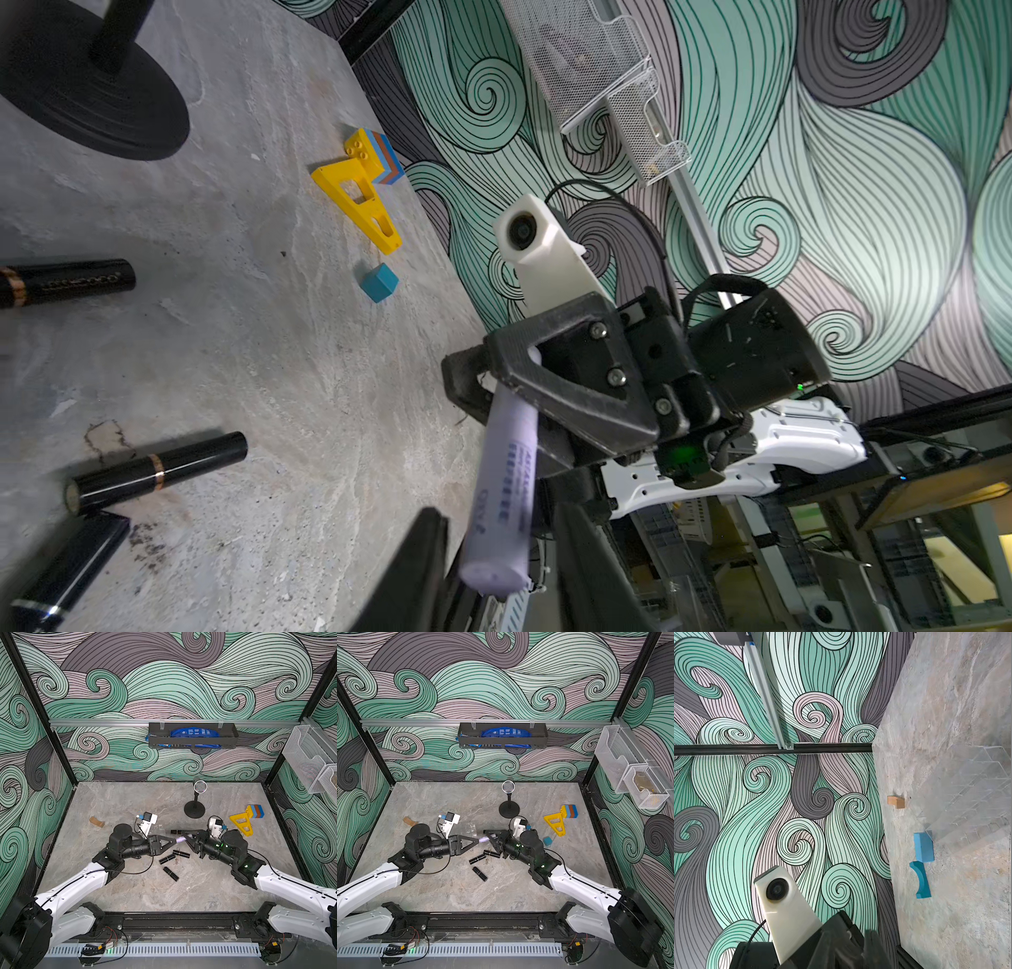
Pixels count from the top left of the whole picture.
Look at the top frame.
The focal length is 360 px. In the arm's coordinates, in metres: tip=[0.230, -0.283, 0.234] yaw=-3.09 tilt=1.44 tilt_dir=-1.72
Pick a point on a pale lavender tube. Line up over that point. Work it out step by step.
Pale lavender tube: pixel (506, 470)
Spot straight below the gripper: (499, 523)
Error right in the image ≈ -0.007 m
Error up in the image ≈ 0.009 m
Image right, in the arm's axes = (cos(yaw), sin(yaw)) = (cos(-3.09), sin(-3.09)) = (-0.999, -0.052)
Image up, in the arm's axes = (-sin(yaw), cos(yaw)) = (0.052, -0.999)
Move = error right × image right + error up × image up = -0.007 × (-0.999, -0.052) + 0.009 × (0.052, -0.999) = (0.007, -0.009) m
New position = tip + move = (0.230, -0.283) + (0.007, -0.009) = (0.237, -0.292) m
Length of the move = √(0.007² + (-0.009)²) = 0.011 m
Lined up already (within 0.02 m)? 0.011 < 0.02, so yes
